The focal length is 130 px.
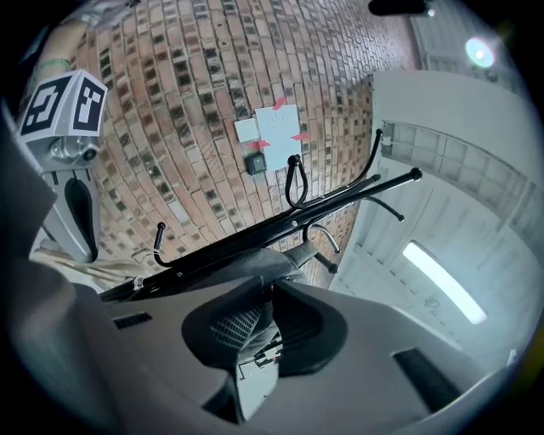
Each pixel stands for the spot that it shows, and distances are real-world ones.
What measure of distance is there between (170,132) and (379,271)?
2.774m

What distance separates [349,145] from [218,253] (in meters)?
1.001

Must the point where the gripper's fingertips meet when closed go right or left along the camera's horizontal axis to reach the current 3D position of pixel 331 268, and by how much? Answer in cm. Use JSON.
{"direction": "right", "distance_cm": 13.0}

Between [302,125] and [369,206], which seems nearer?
[302,125]

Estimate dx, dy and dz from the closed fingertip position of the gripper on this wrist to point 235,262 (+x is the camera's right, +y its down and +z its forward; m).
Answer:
(-0.033, 0.000, 0.031)

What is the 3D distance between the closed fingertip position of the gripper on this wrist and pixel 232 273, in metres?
0.042

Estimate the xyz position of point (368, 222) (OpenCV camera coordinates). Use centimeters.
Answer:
(137.4, 8.3, 153.0)

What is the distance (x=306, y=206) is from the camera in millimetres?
276

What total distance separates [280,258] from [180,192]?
1.792ft

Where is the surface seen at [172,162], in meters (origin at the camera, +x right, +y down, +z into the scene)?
(-0.391, -0.214, 0.416)

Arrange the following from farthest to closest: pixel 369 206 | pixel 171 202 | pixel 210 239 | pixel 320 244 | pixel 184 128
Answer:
pixel 369 206 → pixel 320 244 → pixel 210 239 → pixel 171 202 → pixel 184 128

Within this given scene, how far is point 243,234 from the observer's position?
254mm

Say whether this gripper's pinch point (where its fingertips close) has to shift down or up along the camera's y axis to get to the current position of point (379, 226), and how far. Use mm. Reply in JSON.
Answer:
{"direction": "down", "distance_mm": 89}

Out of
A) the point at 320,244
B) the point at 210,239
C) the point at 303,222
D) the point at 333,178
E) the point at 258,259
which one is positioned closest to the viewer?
the point at 258,259

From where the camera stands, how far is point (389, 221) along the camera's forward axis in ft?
4.242

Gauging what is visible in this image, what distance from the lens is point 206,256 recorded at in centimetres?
22.5

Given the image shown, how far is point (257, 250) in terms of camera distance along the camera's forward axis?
152 mm

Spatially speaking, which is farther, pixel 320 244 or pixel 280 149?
pixel 320 244

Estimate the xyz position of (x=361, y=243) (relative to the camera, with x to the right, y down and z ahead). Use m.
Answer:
(1.528, 0.454, 1.846)

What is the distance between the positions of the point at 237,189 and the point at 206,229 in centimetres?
27.1

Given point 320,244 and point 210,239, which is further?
point 320,244

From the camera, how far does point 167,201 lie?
47.9cm

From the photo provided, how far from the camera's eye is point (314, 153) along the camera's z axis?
0.664 meters

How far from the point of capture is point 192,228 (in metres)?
0.594

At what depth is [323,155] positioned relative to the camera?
699mm

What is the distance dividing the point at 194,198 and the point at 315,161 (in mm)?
680

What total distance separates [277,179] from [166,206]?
1.836 ft
